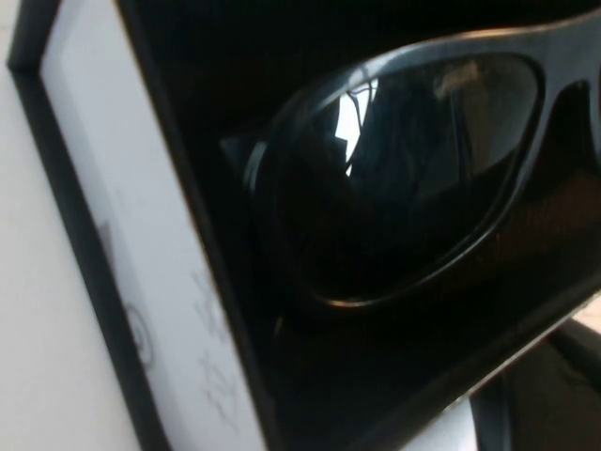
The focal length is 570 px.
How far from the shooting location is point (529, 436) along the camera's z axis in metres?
0.07

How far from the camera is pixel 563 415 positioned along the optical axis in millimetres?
71

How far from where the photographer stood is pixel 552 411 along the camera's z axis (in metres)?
0.07

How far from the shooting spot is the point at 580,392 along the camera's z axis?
82mm

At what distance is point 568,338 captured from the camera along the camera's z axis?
3.72 inches

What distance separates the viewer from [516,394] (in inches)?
3.00

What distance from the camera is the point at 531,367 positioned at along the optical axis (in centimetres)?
8.5

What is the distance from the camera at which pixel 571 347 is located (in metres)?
0.09
